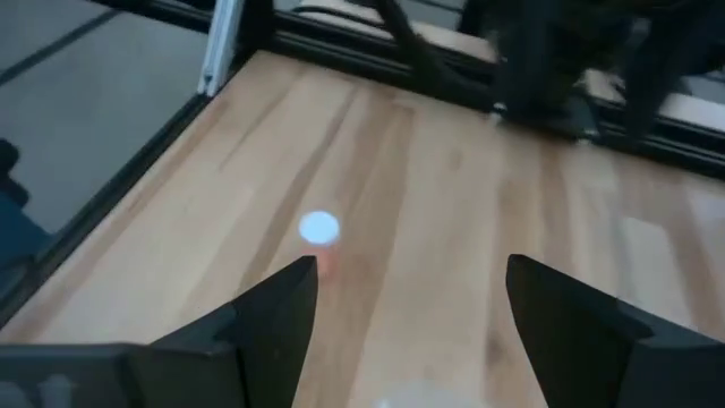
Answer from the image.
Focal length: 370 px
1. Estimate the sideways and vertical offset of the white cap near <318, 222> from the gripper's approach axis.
left 42 millimetres; down 43 millimetres
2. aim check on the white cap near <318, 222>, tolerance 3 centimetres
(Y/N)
N
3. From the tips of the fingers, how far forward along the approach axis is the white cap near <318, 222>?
135 millimetres
